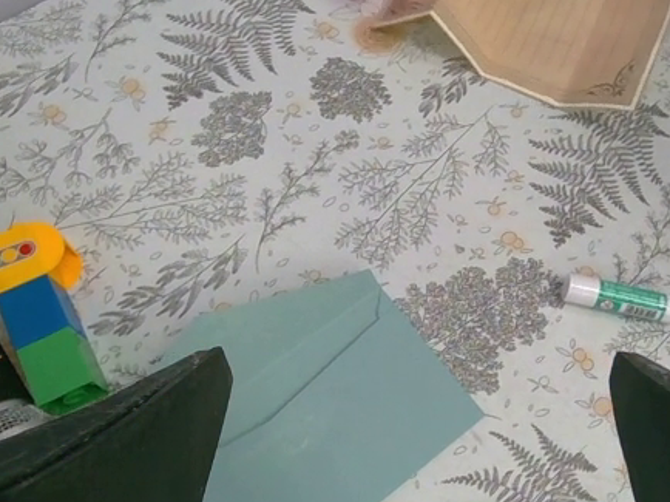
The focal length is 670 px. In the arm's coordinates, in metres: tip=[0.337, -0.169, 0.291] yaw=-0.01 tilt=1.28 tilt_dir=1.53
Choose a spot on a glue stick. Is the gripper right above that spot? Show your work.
Glue stick: at (635, 301)
Going straight down, the gripper lands at: (377, 497)
Offset right in the image ≈ 0.169 m
Offset up in the image ≈ 0.126 m
Image right, in the arm's axes = (cos(yaw), sin(yaw)) = (cos(-0.01), sin(-0.01)) = (1.000, -0.010)
Image up, in the arm's axes = (-sin(yaw), cos(yaw)) = (0.010, 1.000)
Move = offset right * image right + offset up * image up = 0.169 * (1.000, -0.010) + 0.126 * (0.010, 1.000) = (0.170, 0.124) m
Target = tip + move = (0.337, -0.169) + (0.170, 0.124) = (0.507, -0.045) m
Distance to move = sqrt(0.170^2 + 0.124^2) = 0.210 m
Lined up (within 0.02 m)? 0.210 >= 0.02, so no
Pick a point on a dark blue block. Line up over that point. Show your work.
Dark blue block: at (36, 308)
Going straight down, the gripper lands at: (377, 497)
Offset right in the image ≈ -0.208 m
Offset up in the image ≈ 0.102 m
Image right, in the arm's axes = (cos(yaw), sin(yaw)) = (cos(-0.01), sin(-0.01)) = (1.000, -0.010)
Image up, in the arm's axes = (-sin(yaw), cos(yaw)) = (0.010, 1.000)
Move = offset right * image right + offset up * image up = -0.208 * (1.000, -0.010) + 0.102 * (0.010, 1.000) = (-0.207, 0.104) m
Target = tip + move = (0.337, -0.169) + (-0.207, 0.104) = (0.130, -0.065) m
Distance to move = sqrt((-0.207)^2 + 0.104^2) = 0.232 m
Lined up before moving (within 0.02 m)? 0.232 >= 0.02, so no
